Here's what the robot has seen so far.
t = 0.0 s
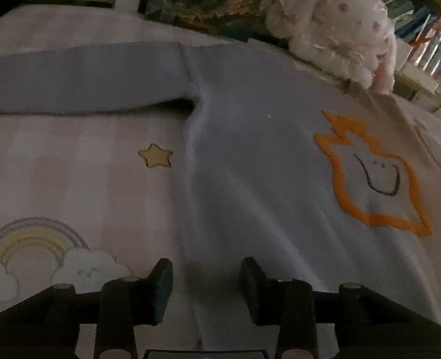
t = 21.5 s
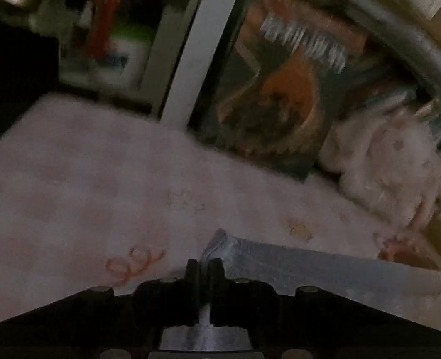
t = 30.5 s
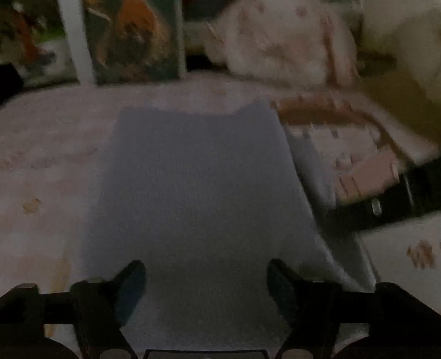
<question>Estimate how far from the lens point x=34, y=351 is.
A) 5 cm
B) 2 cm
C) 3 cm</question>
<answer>A) 5 cm</answer>
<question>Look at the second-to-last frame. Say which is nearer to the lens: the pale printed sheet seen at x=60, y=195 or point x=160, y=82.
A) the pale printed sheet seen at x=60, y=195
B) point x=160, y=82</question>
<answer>A) the pale printed sheet seen at x=60, y=195</answer>
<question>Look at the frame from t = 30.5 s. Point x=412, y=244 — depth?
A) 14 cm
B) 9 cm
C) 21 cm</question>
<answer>C) 21 cm</answer>
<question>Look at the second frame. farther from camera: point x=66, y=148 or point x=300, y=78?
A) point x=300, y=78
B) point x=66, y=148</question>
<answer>A) point x=300, y=78</answer>
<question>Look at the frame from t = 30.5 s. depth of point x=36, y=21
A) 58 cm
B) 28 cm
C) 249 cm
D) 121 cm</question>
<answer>A) 58 cm</answer>
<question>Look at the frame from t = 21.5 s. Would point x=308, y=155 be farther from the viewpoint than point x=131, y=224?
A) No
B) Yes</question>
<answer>B) Yes</answer>
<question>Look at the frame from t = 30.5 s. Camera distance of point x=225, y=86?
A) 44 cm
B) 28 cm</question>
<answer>A) 44 cm</answer>
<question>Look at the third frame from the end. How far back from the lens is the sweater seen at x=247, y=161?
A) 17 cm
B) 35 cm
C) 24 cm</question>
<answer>C) 24 cm</answer>
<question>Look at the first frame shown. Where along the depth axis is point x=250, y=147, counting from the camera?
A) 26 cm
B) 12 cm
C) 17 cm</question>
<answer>A) 26 cm</answer>
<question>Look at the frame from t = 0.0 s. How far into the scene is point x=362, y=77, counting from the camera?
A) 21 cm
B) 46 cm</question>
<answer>B) 46 cm</answer>
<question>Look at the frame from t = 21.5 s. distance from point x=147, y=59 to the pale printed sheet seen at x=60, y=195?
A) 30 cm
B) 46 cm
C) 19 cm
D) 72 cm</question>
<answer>A) 30 cm</answer>
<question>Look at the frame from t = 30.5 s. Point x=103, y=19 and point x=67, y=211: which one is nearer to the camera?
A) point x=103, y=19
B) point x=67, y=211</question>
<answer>B) point x=67, y=211</answer>
